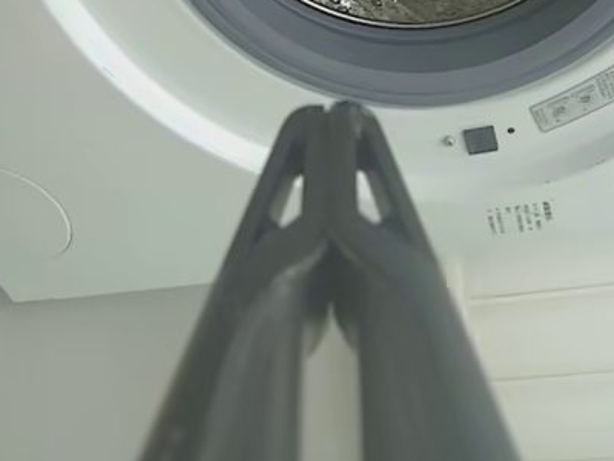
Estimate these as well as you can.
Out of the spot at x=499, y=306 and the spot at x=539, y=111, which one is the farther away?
spot at x=499, y=306
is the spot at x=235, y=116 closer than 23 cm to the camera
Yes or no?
no
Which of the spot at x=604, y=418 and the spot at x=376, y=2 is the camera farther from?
spot at x=604, y=418
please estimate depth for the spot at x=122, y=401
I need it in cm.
93.4
